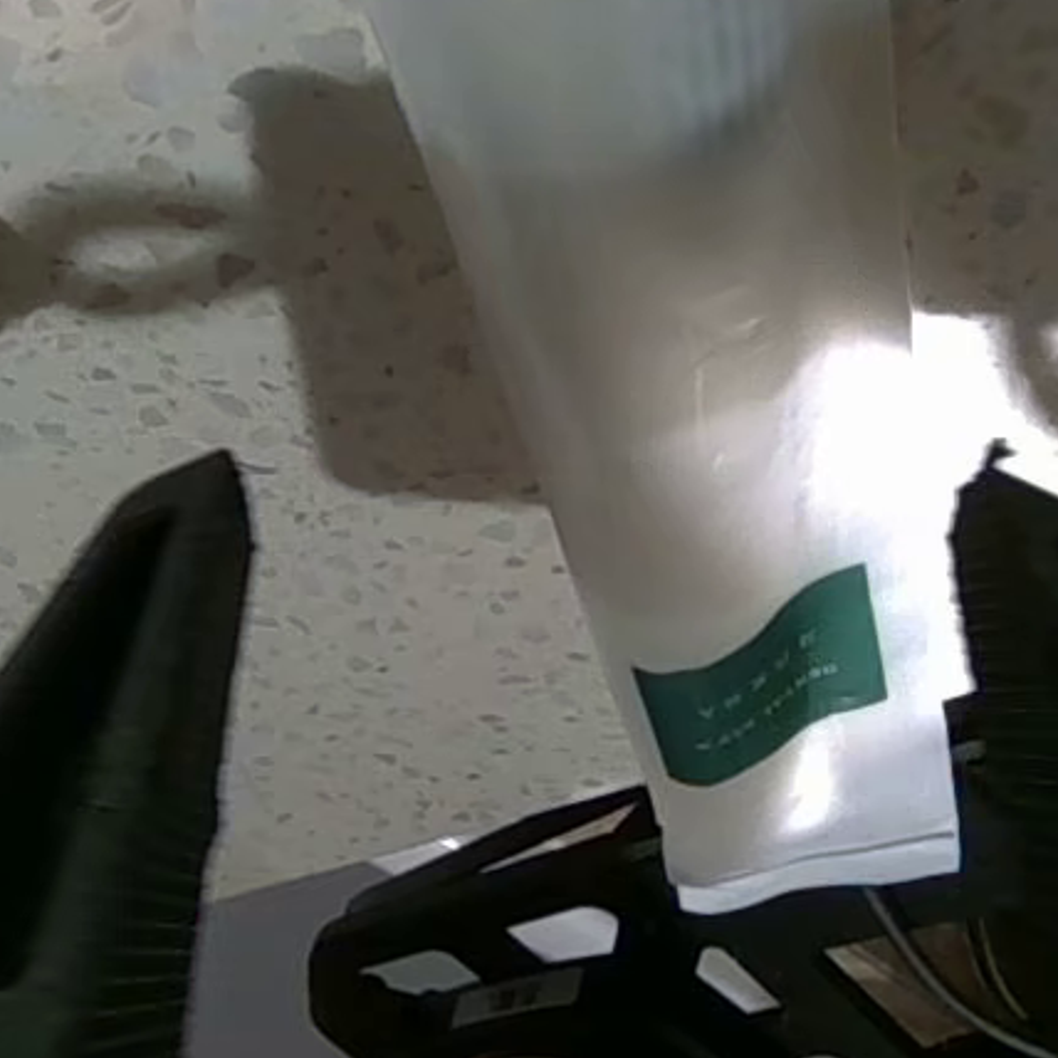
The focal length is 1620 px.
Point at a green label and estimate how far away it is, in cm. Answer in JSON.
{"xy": [730, 708], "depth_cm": 17.7}
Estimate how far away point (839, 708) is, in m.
0.190
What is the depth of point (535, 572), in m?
0.185
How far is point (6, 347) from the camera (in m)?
0.160
